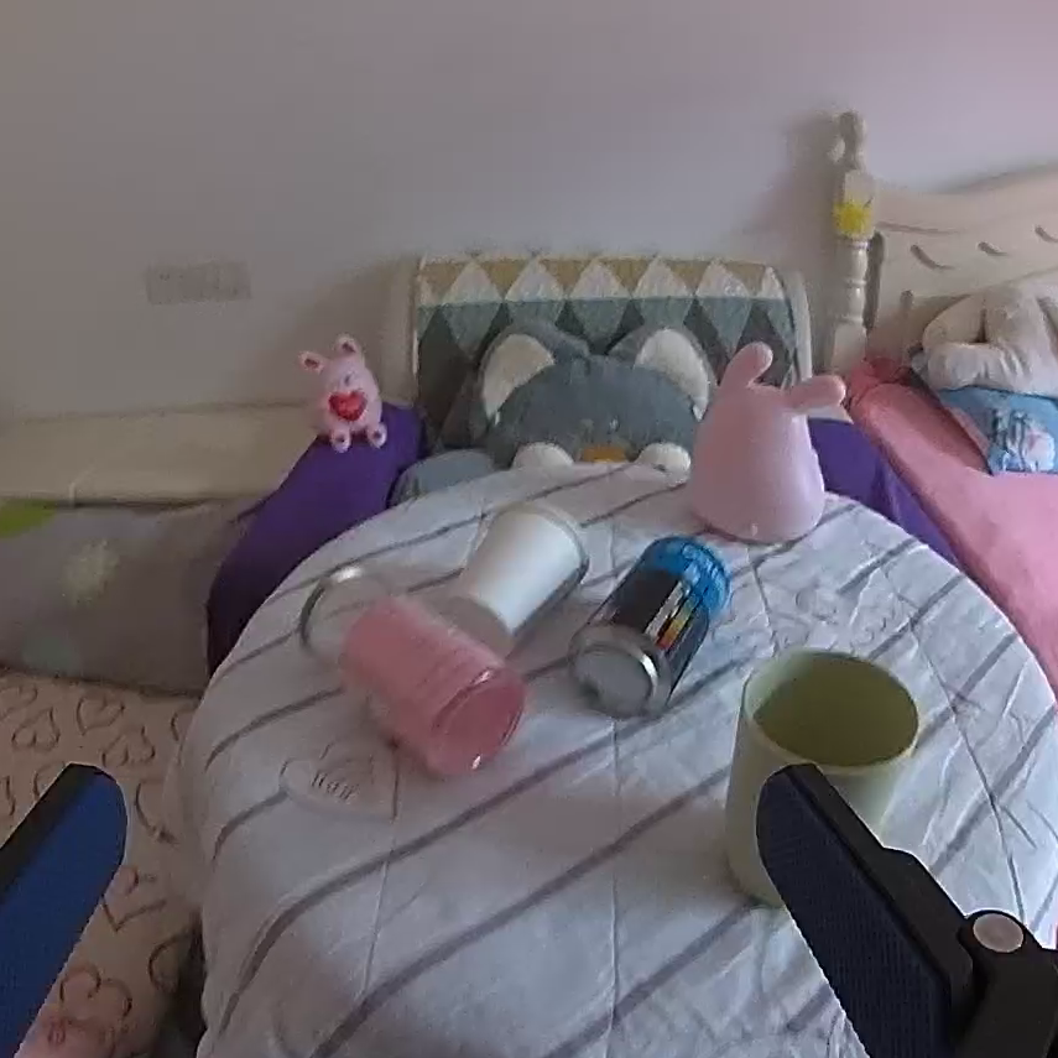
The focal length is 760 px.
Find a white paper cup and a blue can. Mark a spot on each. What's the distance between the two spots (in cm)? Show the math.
White paper cup: pixel (524, 558), depth ≈ 47.6 cm
Blue can: pixel (651, 632), depth ≈ 40.0 cm
Offset in the image plane ≈ 7.3 cm
Depth offset = 47.6 − 40.0 = 7.6 cm
Distance = √(offset in the image plane² + depth offset²) = √(7.3² + 7.6²) = 10.5 cm
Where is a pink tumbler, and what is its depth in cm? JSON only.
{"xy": [422, 682], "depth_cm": 37.9}
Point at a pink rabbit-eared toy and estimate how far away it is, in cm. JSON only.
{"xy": [756, 465], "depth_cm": 54.6}
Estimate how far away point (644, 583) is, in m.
0.435
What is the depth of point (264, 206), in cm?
139.6
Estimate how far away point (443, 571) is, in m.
0.565
